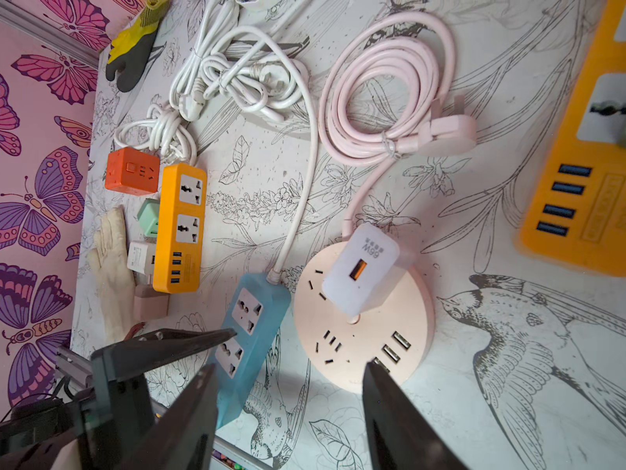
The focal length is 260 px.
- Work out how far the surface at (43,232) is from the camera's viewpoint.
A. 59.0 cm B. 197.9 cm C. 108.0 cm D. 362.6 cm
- A
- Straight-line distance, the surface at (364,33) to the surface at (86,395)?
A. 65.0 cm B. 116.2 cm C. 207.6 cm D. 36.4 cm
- D
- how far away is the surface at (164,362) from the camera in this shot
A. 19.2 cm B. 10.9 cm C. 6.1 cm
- A
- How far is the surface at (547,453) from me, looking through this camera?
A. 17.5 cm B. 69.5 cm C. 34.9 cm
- A
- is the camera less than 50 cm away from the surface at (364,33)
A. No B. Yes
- B
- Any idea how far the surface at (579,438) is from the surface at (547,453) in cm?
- 1.9 cm.
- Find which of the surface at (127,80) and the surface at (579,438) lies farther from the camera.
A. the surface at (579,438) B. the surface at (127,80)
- B
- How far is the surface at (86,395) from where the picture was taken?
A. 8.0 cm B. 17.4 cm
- B
